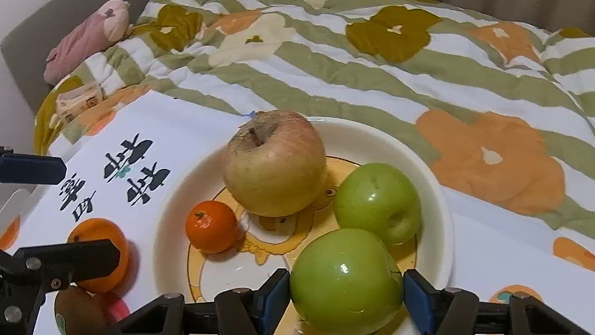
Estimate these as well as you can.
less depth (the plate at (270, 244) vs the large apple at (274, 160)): The large apple
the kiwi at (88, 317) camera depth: 15.5 cm
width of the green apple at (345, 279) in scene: 4.6 cm
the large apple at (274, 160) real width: 6.5 cm
